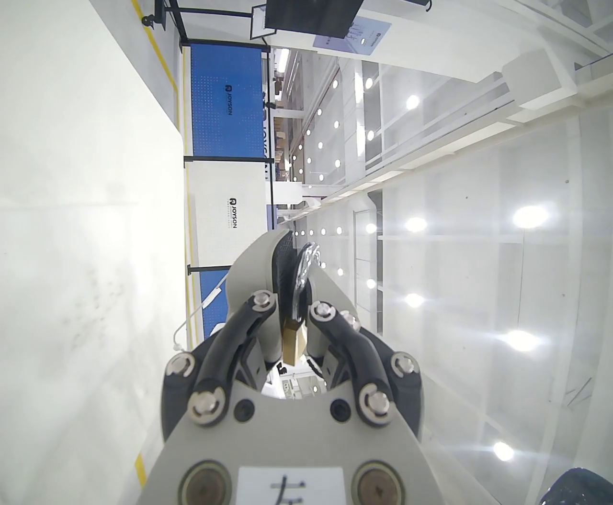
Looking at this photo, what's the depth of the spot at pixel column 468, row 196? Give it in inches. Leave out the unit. 187.4
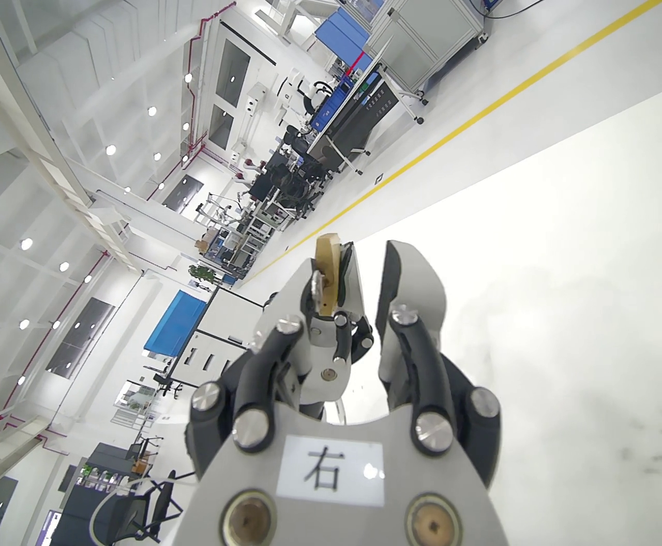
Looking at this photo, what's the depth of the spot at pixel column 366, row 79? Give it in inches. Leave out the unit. 90.0
